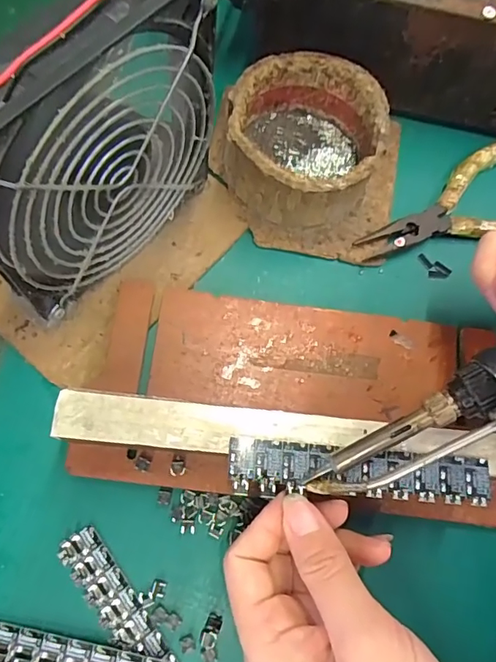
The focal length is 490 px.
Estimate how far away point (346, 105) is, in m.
0.25
